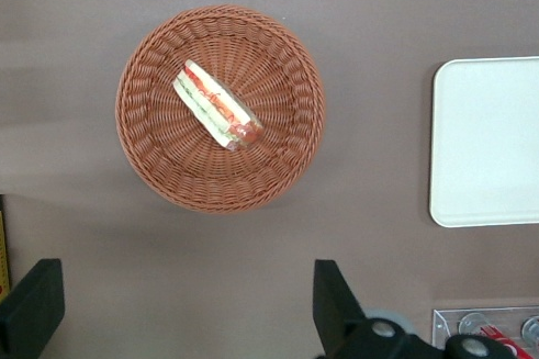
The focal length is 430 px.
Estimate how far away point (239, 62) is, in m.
0.602
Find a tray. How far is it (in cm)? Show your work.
Location: (503, 141)
Opposite edges: (500, 58), (500, 224)
Size in the image = 224 - 58 = 166 px
Real size ~ 25.3 cm
Distance from the camera = focal length * real size / size in the image = 430 * 25.3 / 166 = 65.5 cm
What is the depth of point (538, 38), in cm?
61.3
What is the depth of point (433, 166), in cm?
63.8
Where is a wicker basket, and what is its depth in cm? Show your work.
Location: (166, 141)
Opposite edges: (115, 109), (324, 109)
Size in the image = 324 - 115 = 209 px
Real size ~ 27.3 cm
Distance from the camera = focal length * real size / size in the image = 430 * 27.3 / 209 = 56.2 cm
